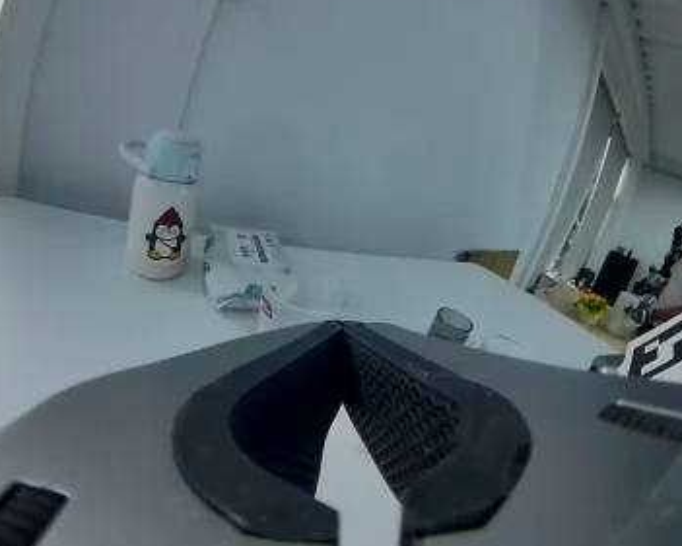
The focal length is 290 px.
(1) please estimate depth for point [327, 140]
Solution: 61.5 centimeters
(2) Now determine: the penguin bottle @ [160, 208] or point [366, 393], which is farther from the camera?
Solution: the penguin bottle @ [160, 208]
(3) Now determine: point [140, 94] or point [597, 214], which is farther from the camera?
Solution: point [597, 214]
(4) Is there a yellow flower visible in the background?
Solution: Yes, on the right.
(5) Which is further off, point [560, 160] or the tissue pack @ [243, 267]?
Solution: point [560, 160]
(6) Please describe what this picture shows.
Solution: A dark gripper is in the foreground before a white table that holds a bottle with a cartoon character on it, a soft plastic packet, and some cups.
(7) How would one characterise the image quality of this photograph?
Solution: Somewhat soft and hazy, with a cool bluish tint.
